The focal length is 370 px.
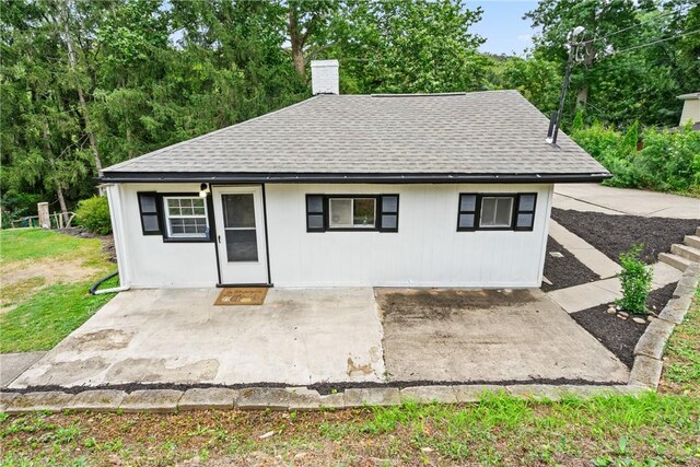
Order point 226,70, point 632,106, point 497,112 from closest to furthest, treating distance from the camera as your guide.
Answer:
point 497,112
point 226,70
point 632,106

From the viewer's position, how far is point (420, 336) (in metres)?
5.24

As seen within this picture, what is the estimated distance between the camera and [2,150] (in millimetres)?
16203

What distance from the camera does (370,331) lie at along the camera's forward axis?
5.36 m

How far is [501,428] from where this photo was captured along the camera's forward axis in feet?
11.0

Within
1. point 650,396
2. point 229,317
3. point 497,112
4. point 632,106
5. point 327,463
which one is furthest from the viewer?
point 632,106

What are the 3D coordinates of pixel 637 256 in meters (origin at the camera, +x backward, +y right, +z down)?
(-7.47, 5.81, 0.46)

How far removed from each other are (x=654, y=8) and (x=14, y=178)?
37.9 m

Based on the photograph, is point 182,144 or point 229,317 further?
point 182,144

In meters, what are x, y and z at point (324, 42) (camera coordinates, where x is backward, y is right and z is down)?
(-16.86, -1.17, -8.74)

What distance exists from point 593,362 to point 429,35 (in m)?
15.7

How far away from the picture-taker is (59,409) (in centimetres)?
382

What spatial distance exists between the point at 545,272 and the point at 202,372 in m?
6.43

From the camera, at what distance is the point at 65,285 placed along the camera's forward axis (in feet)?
23.6

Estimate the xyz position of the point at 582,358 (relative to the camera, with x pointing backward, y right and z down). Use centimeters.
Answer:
(-468, 294, 158)

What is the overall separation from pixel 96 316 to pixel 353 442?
4.84 metres

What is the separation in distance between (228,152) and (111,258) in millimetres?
4407

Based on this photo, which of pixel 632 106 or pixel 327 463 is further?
pixel 632 106

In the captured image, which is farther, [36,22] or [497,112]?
[36,22]

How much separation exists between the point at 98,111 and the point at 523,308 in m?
17.3

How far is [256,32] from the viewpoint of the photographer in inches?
589

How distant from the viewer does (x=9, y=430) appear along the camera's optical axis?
354cm

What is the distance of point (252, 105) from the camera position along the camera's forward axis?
50.0 ft
